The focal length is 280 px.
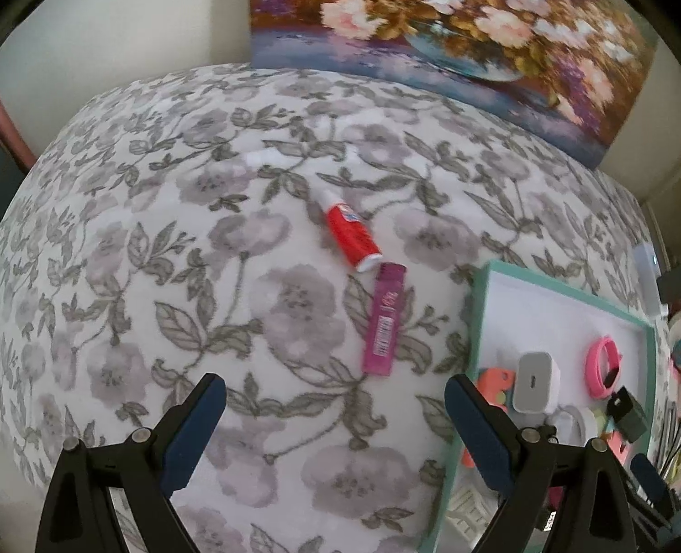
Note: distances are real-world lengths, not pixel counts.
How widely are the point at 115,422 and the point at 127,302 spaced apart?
10.4 cm

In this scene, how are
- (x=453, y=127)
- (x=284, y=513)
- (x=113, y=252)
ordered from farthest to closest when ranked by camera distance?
(x=453, y=127), (x=113, y=252), (x=284, y=513)

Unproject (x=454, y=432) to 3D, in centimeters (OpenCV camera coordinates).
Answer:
(8.2, 10.9, 16.5)

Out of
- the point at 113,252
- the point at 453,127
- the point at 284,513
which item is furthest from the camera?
the point at 453,127

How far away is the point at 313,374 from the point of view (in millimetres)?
179

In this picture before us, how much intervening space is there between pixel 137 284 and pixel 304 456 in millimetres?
195

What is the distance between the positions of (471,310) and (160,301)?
0.818 ft

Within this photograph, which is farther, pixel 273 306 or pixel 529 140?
pixel 529 140

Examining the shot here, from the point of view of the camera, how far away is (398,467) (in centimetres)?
15.5

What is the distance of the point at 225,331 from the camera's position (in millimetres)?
188

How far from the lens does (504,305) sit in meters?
0.20

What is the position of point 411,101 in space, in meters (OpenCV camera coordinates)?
(0.094, -0.233, 0.310)

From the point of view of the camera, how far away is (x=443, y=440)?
16.4 centimetres

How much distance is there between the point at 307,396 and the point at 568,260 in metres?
0.29

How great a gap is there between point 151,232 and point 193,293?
0.282 ft

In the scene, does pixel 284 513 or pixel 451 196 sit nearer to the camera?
pixel 284 513

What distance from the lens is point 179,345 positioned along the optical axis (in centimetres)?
18.1

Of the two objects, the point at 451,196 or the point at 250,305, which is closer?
the point at 250,305

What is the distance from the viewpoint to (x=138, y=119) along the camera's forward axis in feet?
0.98

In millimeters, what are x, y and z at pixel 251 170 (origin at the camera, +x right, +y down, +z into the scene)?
(-84, -103, 247)

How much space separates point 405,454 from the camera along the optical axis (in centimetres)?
15.9

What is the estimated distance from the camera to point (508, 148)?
0.29 meters

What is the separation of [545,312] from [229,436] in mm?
274
